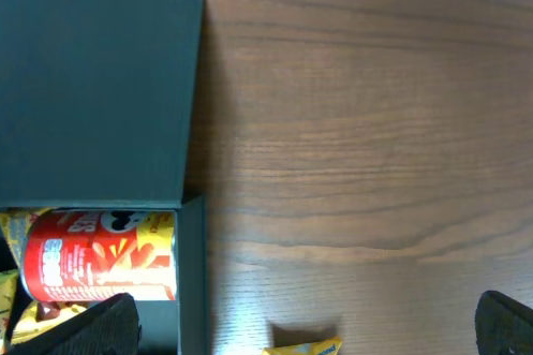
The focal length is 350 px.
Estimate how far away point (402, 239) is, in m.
0.320
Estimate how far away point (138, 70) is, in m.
0.250
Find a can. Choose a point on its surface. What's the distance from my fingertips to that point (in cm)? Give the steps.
Where the fingertips would meet: at (300, 319), depth ≈ 9.5 cm
Can: at (98, 252), depth ≈ 23.1 cm
Ahead = object depth − fingertip depth = 23.1 − 9.5 = 13.6 cm
Right of the fingertips ≈ -13.6 cm
Down from the fingertips ≈ 0.6 cm
Total distance = √(ahead² + right² + down²) = √(13.6² + (-13.6)² + 0.6²) = 19.2 cm
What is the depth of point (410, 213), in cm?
31.8
